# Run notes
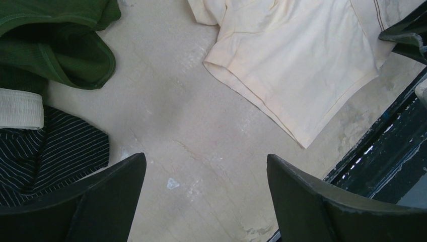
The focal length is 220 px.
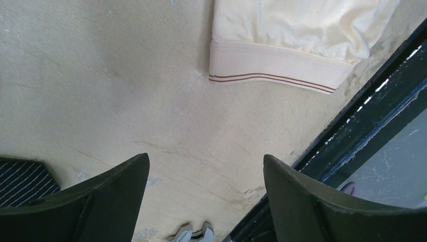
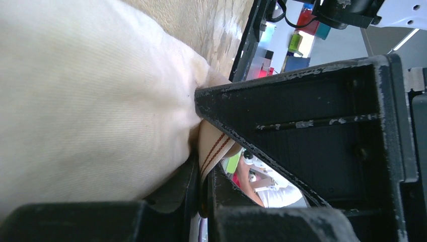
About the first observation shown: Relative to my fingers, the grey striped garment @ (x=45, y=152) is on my left.
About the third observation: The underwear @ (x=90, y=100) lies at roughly 5.7 cm from the camera.
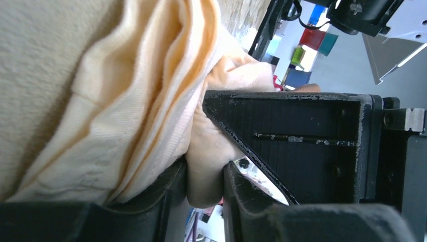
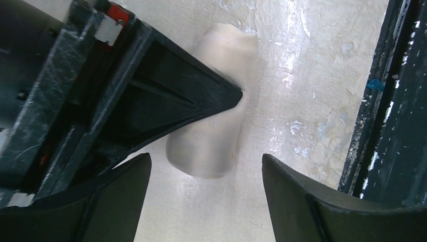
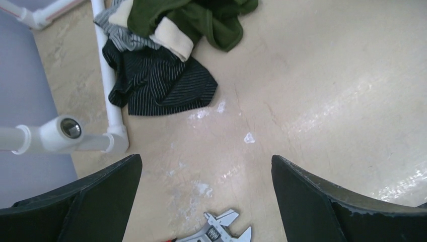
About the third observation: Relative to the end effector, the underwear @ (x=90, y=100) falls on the left.
